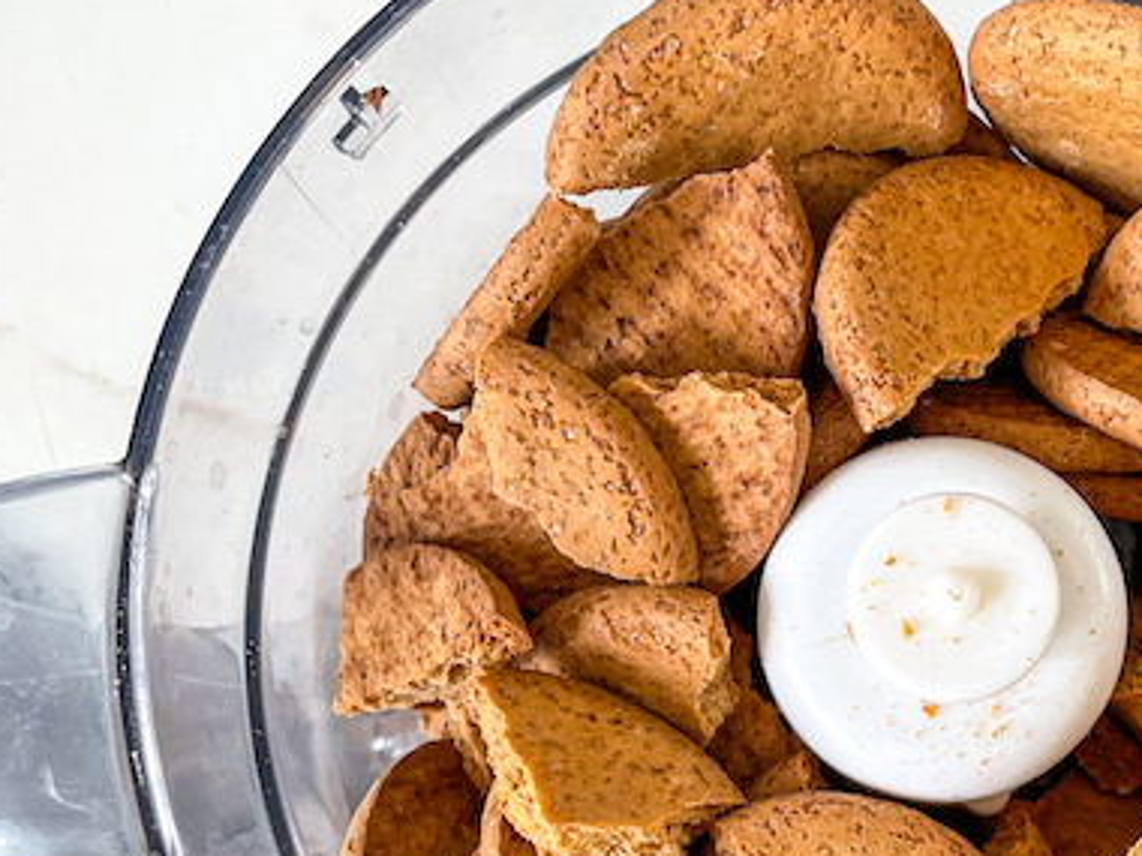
(1) Need depth of the clear plastic bowl at (280, 437) from the camera.
Solution: 16.3 inches.
